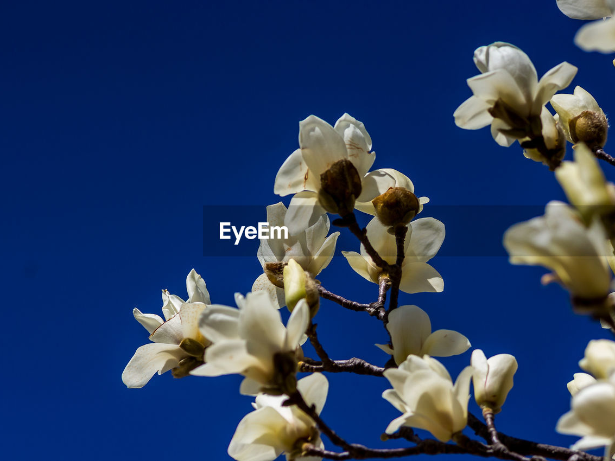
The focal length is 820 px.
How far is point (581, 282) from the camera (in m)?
0.467
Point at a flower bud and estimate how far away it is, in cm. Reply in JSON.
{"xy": [492, 378], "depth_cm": 63.0}
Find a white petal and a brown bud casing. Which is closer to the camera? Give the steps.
White petal: at (150, 363), depth: about 69.8 cm
Brown bud casing: at (340, 187), depth: about 63.4 cm
Comparison: 63.4 < 69.8
Answer: brown bud casing
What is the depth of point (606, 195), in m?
0.450
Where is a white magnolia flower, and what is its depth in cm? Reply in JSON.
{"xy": [508, 91], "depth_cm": 58.7}
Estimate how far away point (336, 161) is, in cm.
63.6
